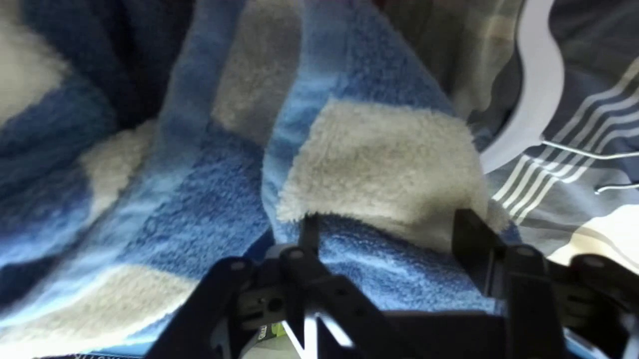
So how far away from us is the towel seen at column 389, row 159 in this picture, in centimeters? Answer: about 14.2cm
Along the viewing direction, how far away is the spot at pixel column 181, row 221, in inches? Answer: about 5.3in
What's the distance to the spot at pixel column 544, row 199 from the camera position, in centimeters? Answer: about 26.8cm
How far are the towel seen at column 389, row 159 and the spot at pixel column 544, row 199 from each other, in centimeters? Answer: about 18.8cm
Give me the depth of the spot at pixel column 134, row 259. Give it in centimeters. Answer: about 13.4cm
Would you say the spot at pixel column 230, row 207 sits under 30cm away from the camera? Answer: yes
